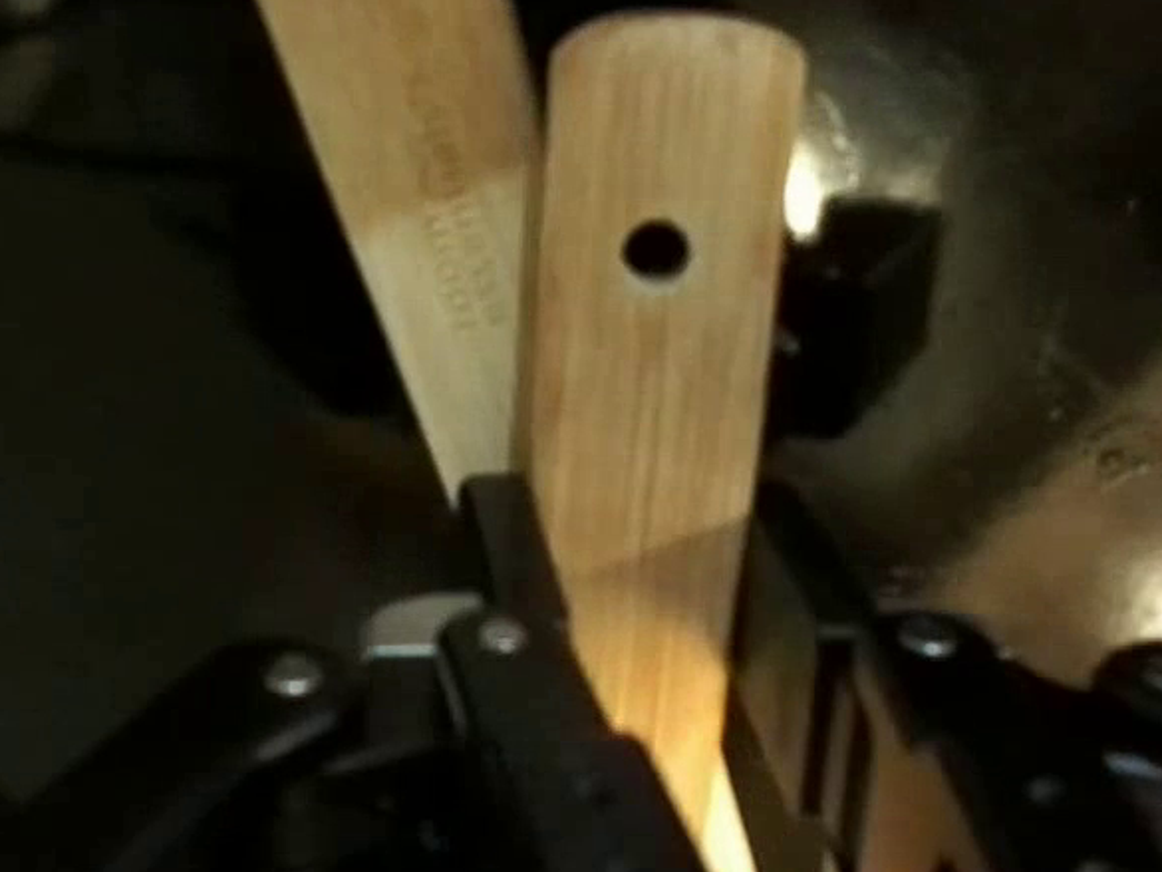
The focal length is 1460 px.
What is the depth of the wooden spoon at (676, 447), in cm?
15.8
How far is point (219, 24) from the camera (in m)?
0.167
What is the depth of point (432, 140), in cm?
15.4
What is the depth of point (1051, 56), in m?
0.166
